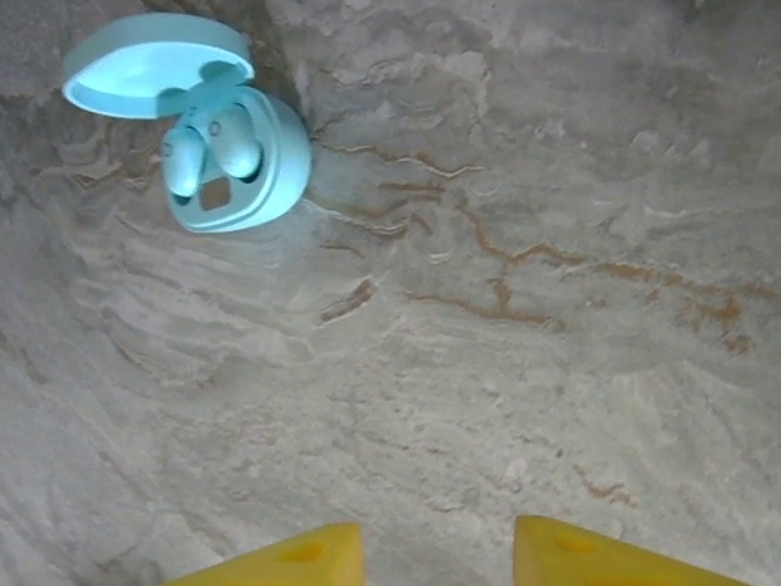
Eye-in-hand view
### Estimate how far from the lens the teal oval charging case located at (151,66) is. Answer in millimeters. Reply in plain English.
In this image, the depth of the teal oval charging case located at (151,66) is roughly 164 mm.

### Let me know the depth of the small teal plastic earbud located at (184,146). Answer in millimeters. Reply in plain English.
The estimated depth of the small teal plastic earbud located at (184,146) from the camera is 182 mm.

